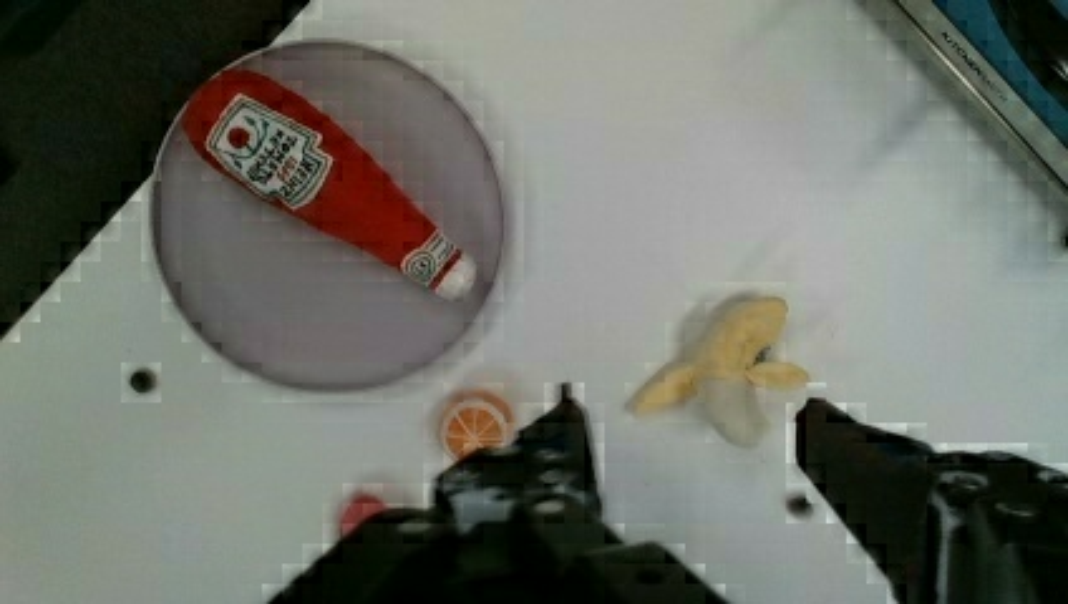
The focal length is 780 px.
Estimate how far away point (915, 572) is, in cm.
13.1
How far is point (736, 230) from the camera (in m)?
0.581
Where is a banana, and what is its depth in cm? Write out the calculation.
Pixel: (724, 366)
Edges: (690, 339), (759, 405)
Span in the image = sqrt((759 - 690)^2 + (405 - 339)^2) = 95 px
Real span: about 7.1 cm
Depth = focal length * real span / span in the image = 780 * 7.1 / 95 = 58.3 cm
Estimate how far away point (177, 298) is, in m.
0.566
